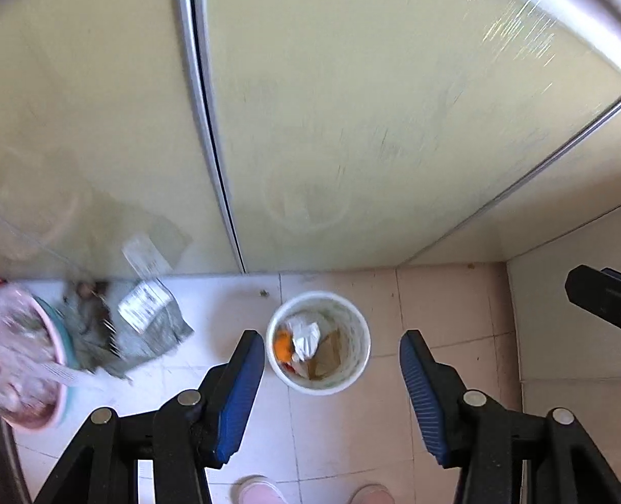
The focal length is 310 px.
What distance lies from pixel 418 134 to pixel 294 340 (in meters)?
0.460

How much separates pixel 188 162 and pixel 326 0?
19.8 centimetres

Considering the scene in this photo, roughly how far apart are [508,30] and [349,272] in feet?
2.061

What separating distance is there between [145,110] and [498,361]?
91.5 cm

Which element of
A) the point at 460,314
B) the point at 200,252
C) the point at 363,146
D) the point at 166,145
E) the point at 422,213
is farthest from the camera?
the point at 460,314

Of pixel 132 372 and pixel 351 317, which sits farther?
pixel 132 372

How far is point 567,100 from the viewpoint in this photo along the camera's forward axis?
18.4 centimetres

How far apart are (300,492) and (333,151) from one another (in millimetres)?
712

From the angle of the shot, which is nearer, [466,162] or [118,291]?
[466,162]

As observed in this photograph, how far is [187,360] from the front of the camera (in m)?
0.634

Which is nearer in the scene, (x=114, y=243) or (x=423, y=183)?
(x=423, y=183)

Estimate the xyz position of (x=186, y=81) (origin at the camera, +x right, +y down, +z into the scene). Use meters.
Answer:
(-0.087, -0.117, 0.181)

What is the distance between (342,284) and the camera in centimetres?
72.1

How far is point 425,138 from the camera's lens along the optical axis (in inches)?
10.40

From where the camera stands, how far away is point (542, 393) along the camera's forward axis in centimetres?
56.1

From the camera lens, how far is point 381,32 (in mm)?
153

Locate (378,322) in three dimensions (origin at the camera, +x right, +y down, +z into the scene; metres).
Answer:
(0.156, 0.162, 0.705)

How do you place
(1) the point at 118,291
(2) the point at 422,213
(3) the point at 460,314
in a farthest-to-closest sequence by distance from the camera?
(3) the point at 460,314 > (1) the point at 118,291 > (2) the point at 422,213

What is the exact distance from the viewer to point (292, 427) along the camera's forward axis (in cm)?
62.0

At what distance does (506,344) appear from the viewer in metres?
0.728

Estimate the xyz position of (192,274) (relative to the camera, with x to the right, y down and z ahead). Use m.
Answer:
(-0.258, 0.048, 0.655)

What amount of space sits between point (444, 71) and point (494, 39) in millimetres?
46

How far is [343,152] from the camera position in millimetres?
285
